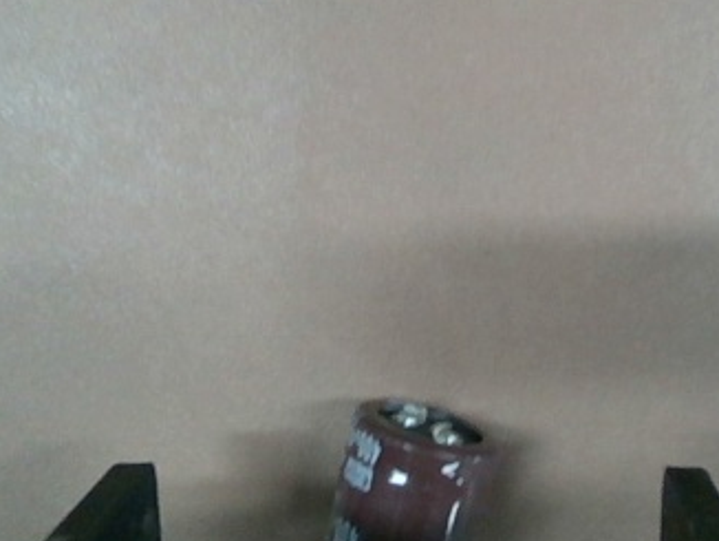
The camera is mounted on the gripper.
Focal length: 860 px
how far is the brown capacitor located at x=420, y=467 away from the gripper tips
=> About 1.3 centimetres
